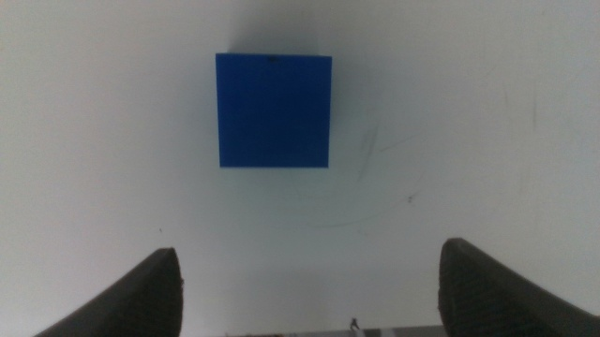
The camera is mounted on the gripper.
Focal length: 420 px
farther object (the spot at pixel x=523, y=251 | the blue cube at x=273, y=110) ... spot at pixel x=523, y=251
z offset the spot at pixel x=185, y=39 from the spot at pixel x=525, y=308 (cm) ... 14.9
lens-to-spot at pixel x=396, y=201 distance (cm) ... 25.7
